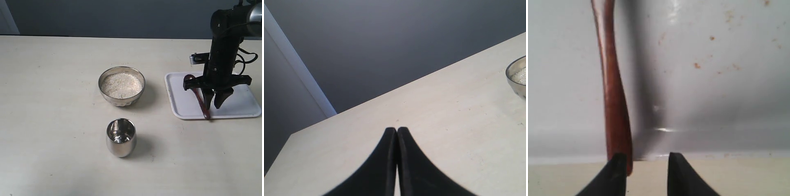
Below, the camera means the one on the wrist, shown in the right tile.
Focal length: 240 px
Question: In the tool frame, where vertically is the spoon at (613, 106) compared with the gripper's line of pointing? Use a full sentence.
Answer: In tool coordinates, the vertical delta from the gripper's pointing axis to the spoon at (613, 106) is 33 mm up.

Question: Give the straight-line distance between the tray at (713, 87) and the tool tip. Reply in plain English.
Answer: Straight-line range from the fingertips to the tray at (713, 87): 60 mm.

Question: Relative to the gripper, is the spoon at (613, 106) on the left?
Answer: Yes.

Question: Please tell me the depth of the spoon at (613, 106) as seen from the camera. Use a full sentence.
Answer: The spoon at (613, 106) is at a depth of 112 mm.

